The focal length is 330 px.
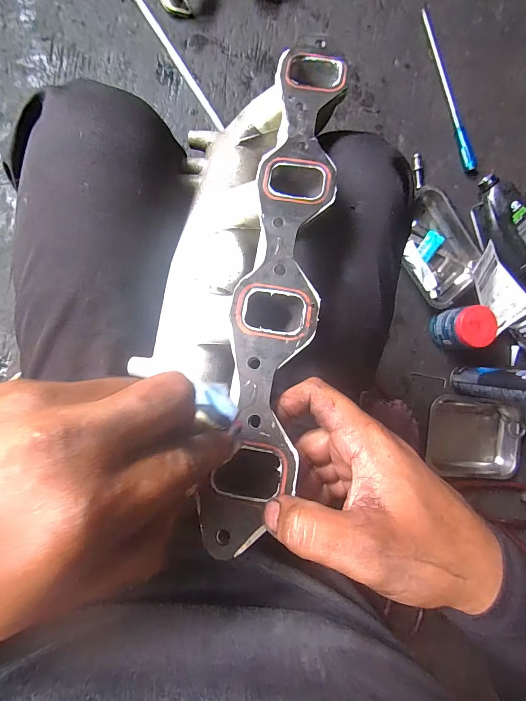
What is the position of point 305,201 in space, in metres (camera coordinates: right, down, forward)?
(0.032, -0.111, 0.245)

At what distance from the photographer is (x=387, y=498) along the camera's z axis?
0.575 feet

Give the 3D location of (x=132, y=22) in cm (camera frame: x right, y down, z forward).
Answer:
(-27.5, -69.3, 69.2)

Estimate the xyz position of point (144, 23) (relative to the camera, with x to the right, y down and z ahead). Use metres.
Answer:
(-0.251, -0.690, 0.693)

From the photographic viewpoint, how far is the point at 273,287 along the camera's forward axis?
0.754 ft

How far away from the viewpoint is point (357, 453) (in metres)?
0.19

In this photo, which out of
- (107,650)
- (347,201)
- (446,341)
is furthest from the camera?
(446,341)

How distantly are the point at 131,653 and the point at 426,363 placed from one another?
799 millimetres

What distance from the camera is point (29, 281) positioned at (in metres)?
0.27

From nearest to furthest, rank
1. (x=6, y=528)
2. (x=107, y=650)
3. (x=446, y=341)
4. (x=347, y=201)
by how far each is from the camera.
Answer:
(x=6, y=528), (x=107, y=650), (x=347, y=201), (x=446, y=341)

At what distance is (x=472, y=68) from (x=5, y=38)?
3.459 ft

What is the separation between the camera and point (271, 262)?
23.4 centimetres

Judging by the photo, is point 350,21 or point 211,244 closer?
point 211,244

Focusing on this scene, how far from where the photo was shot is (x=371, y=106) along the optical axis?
0.77 m

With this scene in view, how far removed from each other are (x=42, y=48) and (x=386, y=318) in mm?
882

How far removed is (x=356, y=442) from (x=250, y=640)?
124 mm

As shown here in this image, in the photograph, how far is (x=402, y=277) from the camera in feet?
2.48

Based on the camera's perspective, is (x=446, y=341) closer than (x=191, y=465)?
No

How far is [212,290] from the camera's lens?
279 mm

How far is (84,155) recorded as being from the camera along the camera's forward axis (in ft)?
0.82

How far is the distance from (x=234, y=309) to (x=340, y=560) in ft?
0.52

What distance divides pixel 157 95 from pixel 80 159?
609mm

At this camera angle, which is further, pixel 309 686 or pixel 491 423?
pixel 491 423
